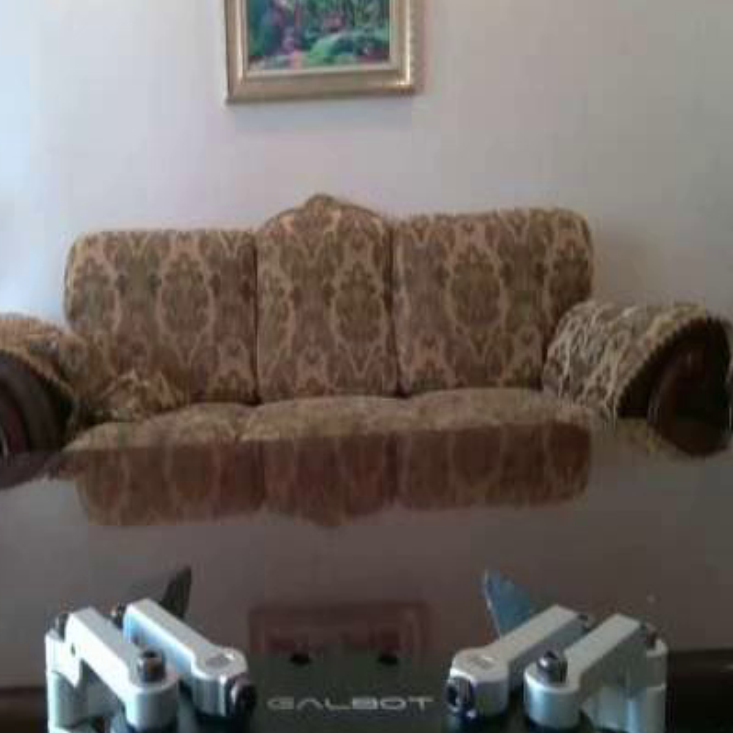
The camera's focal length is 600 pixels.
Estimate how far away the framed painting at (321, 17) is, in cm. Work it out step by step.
Actual size ≈ 78.9 cm
Endpoints: (227, 19), (414, 16)
Size in pixels = √((414 − 227)² + (19 − 16)²) = 187 px
Depth = focal length × actual size ÷ size in pixels = 600 × 78.9 ÷ 187 = 253.2 cm
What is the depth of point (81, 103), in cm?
258.7
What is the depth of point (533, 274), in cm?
225.8
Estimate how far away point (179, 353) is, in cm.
228.8
